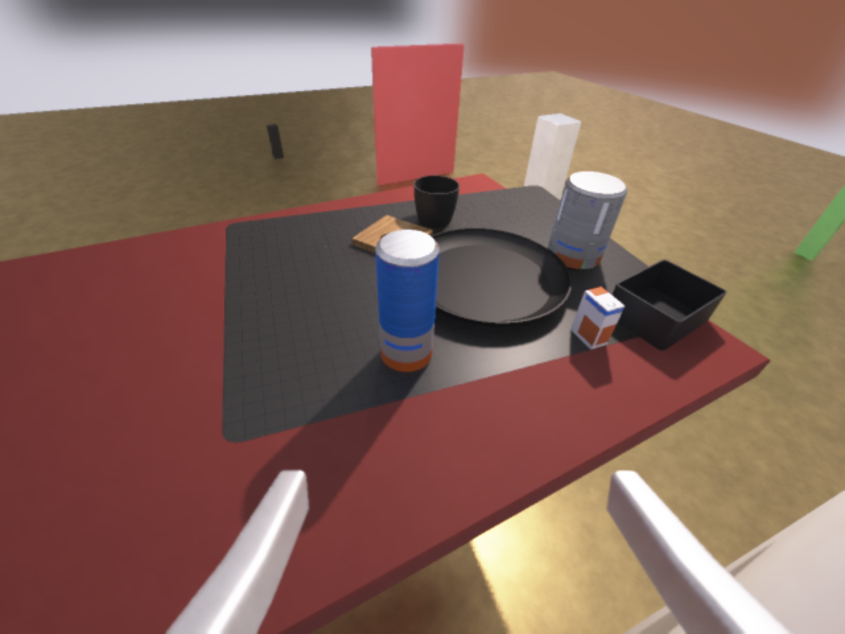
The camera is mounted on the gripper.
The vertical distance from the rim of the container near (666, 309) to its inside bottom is 41 millimetres.
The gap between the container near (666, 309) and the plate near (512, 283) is 45 millimetres.
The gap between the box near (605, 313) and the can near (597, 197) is 109 millimetres.
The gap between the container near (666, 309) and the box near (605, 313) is 36 millimetres.
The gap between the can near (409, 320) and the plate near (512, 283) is 37 millimetres.
